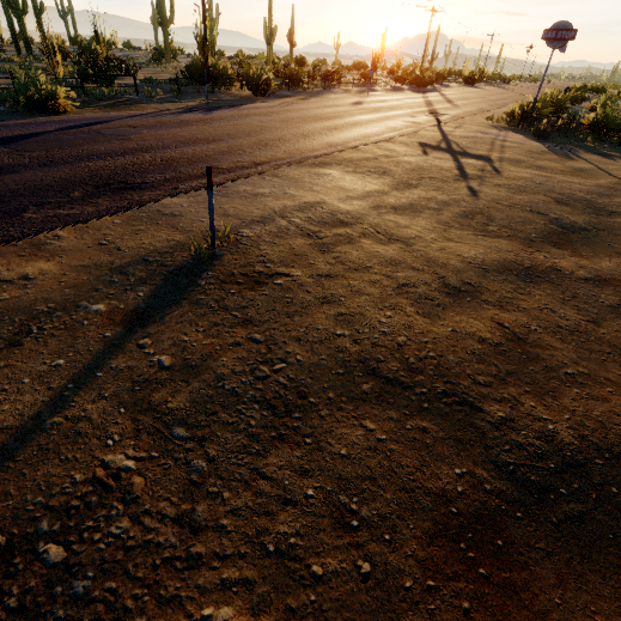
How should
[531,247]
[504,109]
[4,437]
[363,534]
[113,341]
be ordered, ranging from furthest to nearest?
[504,109], [531,247], [113,341], [4,437], [363,534]

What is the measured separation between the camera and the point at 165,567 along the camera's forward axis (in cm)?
217

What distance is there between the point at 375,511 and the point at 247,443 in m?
1.06

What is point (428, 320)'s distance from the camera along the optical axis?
464 centimetres

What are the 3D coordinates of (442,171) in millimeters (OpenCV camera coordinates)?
(3791, -3971, 11159)

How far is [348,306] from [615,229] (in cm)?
770

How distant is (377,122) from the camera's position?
58.1 feet

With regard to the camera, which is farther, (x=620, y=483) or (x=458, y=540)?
(x=620, y=483)

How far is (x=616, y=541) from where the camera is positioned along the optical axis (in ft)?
8.72

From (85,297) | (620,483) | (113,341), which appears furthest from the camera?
(85,297)

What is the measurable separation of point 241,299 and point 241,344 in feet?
2.74

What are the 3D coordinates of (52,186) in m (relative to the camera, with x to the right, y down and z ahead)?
(-4.64, -2.22, 7.03)

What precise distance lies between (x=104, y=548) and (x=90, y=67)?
24.0m

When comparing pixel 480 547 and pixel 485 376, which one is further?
pixel 485 376

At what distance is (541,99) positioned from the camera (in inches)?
990

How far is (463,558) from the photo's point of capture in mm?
2437

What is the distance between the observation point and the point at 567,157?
15274 mm

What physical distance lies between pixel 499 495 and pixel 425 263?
374 cm

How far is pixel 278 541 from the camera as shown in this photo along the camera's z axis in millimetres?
2368

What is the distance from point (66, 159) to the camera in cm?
858

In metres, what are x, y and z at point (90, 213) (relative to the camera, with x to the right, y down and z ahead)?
(-3.44, -1.50, 6.10)

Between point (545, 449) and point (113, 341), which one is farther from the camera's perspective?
point (113, 341)

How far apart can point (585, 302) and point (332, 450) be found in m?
4.91
